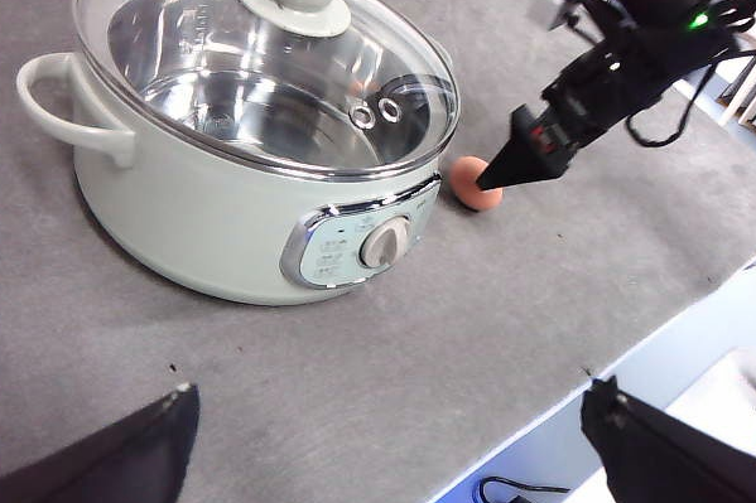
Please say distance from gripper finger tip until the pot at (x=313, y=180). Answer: 19.0 cm
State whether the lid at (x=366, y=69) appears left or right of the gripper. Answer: left
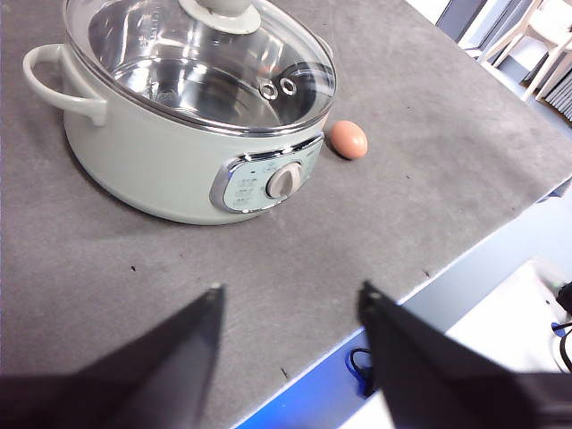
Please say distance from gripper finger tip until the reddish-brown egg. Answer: 43.0 cm
